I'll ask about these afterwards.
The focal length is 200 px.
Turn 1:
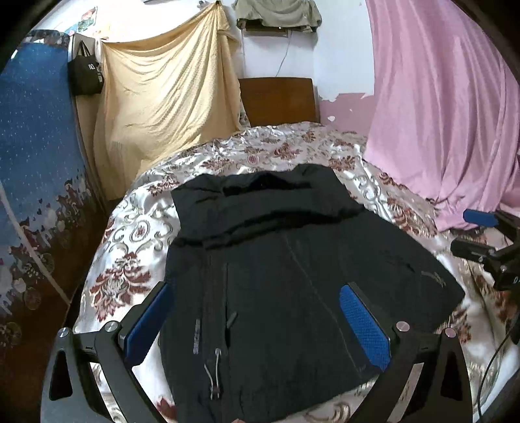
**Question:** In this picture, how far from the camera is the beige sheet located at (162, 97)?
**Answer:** Approx. 1101mm

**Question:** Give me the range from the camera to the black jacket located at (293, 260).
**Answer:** Approx. 355mm

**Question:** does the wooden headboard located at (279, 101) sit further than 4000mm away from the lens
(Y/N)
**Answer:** N

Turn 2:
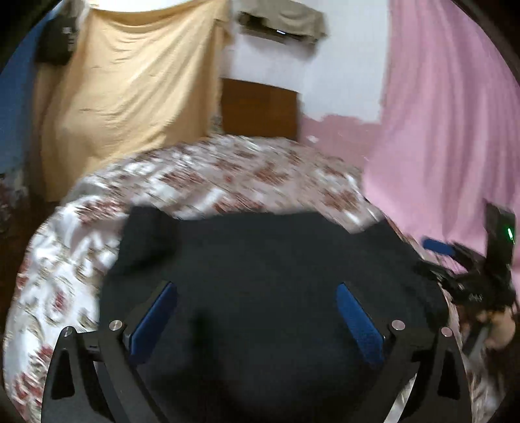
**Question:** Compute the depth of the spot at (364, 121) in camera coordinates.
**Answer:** Approx. 1024mm

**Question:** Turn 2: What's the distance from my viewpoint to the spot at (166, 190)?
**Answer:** Approx. 531mm

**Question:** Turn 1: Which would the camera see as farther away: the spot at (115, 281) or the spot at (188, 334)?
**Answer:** The spot at (115, 281)

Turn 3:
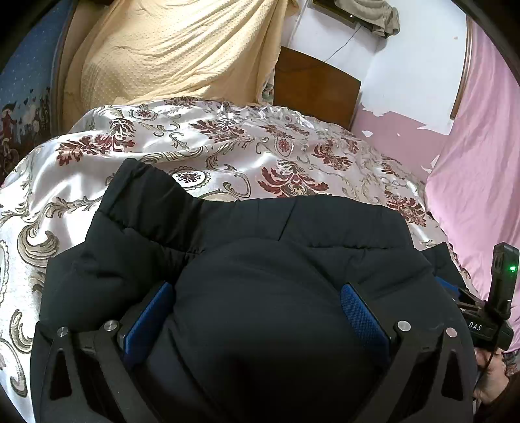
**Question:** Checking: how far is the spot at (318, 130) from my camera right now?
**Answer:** Approx. 1011mm

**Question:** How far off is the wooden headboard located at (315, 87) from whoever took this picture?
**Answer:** Approx. 1159mm

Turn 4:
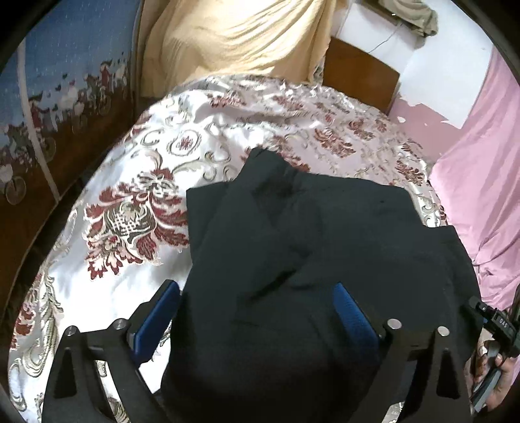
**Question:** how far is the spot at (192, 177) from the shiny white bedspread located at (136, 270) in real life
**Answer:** Approx. 173mm

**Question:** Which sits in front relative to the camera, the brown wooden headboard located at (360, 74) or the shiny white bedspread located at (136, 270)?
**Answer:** The shiny white bedspread

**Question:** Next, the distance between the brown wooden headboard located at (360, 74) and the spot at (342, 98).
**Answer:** Approx. 427mm

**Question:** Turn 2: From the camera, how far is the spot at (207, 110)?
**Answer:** Approx. 1270mm

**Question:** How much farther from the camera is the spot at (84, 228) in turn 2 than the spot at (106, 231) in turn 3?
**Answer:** 198mm

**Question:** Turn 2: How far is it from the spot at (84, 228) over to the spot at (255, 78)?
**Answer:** Approx. 1658mm

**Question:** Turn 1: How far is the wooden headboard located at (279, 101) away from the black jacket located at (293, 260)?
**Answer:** Approx. 1727mm

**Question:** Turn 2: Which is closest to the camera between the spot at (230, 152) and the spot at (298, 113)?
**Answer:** The spot at (230, 152)

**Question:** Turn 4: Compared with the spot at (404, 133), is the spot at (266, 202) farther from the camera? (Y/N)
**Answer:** N

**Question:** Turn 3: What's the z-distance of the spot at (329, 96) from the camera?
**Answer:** Approx. 1209mm

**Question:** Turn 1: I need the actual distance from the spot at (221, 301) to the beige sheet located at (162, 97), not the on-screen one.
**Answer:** Approx. 1468mm

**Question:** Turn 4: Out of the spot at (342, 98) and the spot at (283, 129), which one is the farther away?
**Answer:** The spot at (342, 98)

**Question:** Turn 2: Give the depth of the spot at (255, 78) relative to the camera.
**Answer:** Approx. 1340mm

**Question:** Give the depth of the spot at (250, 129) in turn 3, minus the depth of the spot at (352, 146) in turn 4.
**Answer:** -83mm

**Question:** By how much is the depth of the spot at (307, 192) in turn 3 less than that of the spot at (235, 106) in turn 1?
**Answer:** 1117mm

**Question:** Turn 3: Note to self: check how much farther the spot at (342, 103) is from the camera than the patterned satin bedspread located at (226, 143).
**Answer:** Approx. 901mm

